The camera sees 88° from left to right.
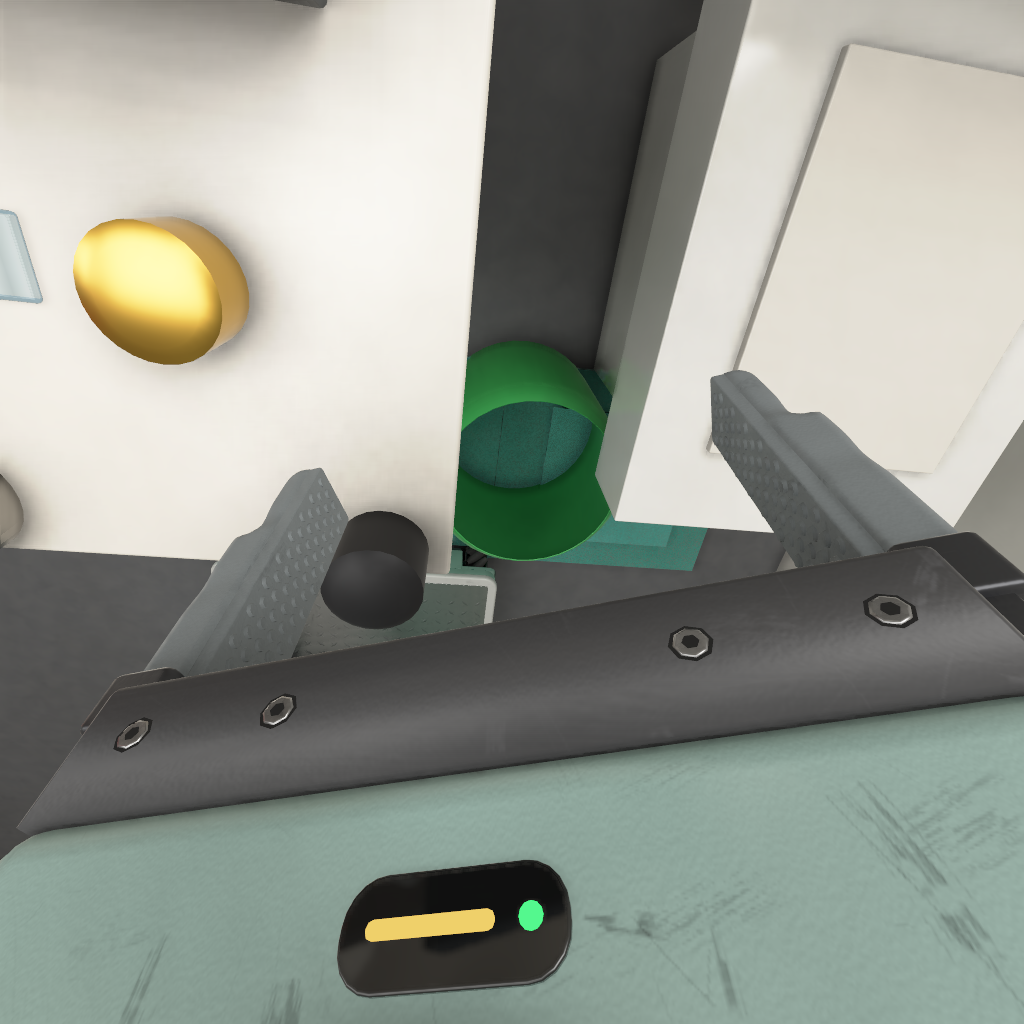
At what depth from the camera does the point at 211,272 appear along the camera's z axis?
0.137 m

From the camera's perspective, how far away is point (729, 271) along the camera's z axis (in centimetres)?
48.2

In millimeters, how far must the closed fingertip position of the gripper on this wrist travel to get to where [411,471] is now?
55

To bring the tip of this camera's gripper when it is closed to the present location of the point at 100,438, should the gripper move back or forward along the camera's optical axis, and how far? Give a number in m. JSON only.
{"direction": "forward", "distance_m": 0.026}

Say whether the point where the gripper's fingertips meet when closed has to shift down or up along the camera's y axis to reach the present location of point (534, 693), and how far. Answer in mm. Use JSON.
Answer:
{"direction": "down", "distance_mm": 37}

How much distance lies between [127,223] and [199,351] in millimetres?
32

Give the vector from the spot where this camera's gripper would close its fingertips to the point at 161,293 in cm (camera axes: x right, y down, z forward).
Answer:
(-9.2, -4.0, -1.5)

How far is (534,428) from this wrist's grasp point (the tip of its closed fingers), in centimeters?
95.5

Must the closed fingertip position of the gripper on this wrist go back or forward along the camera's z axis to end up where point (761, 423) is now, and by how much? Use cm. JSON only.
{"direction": "back", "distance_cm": 3.8}

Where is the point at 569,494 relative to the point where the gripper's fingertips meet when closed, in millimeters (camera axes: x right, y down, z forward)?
(116, -19, 911)

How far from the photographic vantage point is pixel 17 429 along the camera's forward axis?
0.573 ft

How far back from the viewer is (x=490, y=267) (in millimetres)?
942

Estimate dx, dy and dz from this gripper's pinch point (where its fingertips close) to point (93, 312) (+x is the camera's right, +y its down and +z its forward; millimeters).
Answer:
(-111, -36, -13)

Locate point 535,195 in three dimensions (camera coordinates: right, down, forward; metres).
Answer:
(0.040, -0.536, 0.889)

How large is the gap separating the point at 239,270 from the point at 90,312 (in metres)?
0.039

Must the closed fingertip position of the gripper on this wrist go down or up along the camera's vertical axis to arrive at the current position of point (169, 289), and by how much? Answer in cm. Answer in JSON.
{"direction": "up", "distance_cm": 4.1}

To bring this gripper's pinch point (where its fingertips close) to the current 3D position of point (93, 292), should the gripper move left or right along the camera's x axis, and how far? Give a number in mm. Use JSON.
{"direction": "left", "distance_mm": 109}

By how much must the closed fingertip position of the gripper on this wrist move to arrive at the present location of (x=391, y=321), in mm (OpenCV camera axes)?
(-38, -43, 13)

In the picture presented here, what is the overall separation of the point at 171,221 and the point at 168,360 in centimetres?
3.6

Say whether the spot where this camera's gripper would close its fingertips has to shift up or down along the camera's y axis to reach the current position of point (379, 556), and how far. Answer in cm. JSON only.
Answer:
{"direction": "down", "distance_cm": 3.2}
